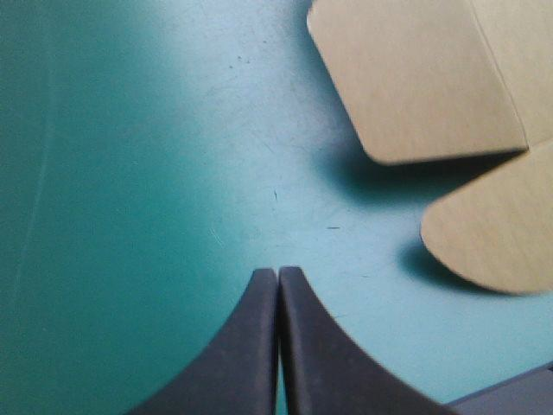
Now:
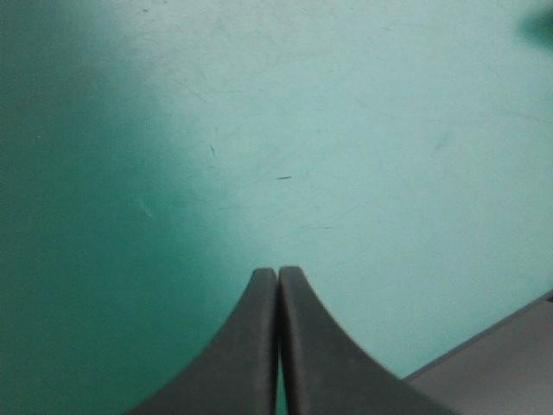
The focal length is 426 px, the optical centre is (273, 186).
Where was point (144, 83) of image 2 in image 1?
[224, 129]
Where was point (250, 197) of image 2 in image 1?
[303, 240]
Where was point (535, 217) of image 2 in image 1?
[545, 294]
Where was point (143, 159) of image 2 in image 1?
[217, 194]
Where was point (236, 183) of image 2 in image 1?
[292, 226]
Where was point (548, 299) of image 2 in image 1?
[549, 368]
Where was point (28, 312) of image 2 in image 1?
[112, 309]
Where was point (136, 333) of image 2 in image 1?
[198, 340]
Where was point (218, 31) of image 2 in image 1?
[290, 93]
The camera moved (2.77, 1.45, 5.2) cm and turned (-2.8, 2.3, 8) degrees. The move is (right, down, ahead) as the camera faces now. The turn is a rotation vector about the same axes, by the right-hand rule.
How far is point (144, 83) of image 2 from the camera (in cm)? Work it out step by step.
Match in image 1: (224, 129)
Lens distortion: small
Corrected for the turn = (224, 129) rotated by (2.8, -2.3, -8) degrees = (197, 116)
Shift in x = 197 − 144 = 53 px
Pixels from centre = 197 − 273 = -76 px
Depth = (focal length × move right − pixels from centre × move ahead) ÷ shift = (426 × 2.77 − (-76) × 5.2) ÷ 53 = (1180.02 − (-395.2)) ÷ 53 = 1575.22 ÷ 53 = 29.7 cm
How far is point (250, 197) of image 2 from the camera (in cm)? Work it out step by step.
Match in image 1: (303, 240)
Lens distortion: small
Corrected for the turn = (303, 240) rotated by (2.8, -2.3, -8) degrees = (292, 215)
Shift in x = 292 − 250 = 42 px
Pixels from centre = 292 − 273 = 19 px
Depth = (focal length × move right − pixels from centre × move ahead) ÷ shift = (426 × 2.77 − 19 × 5.2) ÷ 42 = (1180.02 − 98.8) ÷ 42 = 1081.22 ÷ 42 = 25.7 cm
